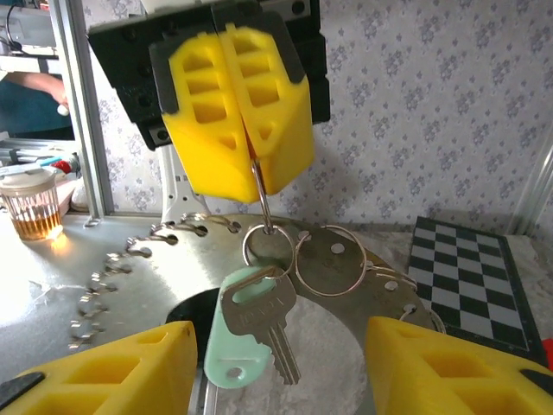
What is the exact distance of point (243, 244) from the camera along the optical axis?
0.414 feet

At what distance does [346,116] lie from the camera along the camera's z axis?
713 millimetres

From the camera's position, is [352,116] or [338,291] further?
[352,116]

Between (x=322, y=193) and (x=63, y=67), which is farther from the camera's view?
(x=322, y=193)

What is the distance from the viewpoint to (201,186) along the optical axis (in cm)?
12.2

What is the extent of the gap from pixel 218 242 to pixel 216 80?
0.193 ft

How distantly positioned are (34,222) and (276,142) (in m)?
0.698

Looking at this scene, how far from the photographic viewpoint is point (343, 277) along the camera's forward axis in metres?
0.124

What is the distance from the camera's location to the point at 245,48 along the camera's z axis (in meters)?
0.128

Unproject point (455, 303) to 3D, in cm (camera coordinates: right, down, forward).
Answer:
(27.0, 14.4, 50.7)

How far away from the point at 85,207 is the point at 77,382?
801 millimetres

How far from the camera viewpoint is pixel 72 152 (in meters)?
1.023

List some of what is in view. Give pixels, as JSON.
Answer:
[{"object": "silver key", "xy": [251, 316]}]

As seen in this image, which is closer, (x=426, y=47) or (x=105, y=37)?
(x=105, y=37)

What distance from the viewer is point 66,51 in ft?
1.993

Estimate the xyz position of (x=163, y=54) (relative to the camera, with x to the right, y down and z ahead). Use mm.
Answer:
(-41, -56, 122)

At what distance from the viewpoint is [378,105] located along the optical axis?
708 mm

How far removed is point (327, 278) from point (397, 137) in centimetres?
68.8
